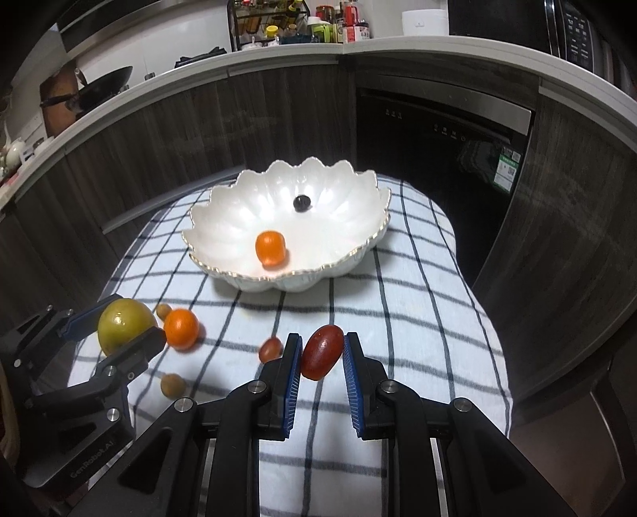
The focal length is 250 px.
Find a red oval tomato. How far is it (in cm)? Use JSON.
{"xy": [321, 357], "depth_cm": 11.1}
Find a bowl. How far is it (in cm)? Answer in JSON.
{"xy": [222, 223], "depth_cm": 36.5}
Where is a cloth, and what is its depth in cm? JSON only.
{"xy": [419, 318], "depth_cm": 24.7}
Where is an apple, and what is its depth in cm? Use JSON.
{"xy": [125, 323], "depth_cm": 11.2}
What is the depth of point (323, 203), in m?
0.402
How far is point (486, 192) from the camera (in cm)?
41.3
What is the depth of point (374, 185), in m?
0.338
